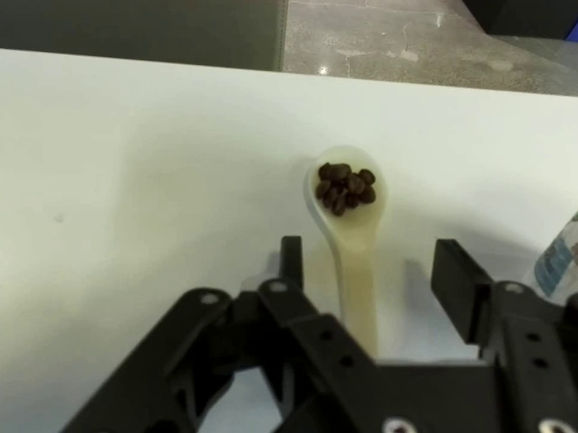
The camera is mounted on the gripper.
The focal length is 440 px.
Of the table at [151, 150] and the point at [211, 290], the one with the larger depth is the table at [151, 150].
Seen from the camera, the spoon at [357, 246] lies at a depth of 18.5 centimeters.
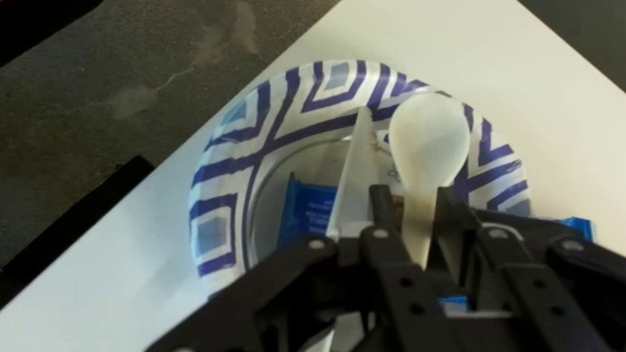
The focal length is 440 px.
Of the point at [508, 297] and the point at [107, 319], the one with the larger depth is the point at [107, 319].
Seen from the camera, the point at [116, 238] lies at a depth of 17.4 centimeters.
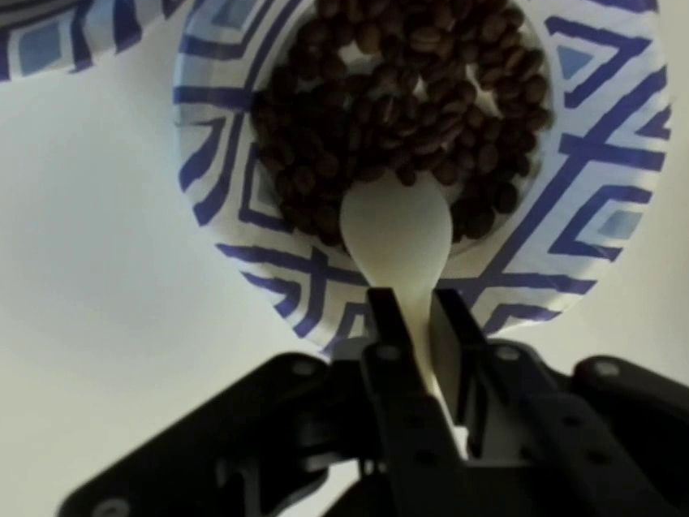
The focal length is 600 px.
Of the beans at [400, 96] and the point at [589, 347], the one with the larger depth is the point at [589, 347].
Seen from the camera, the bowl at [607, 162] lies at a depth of 19.0 centimeters.
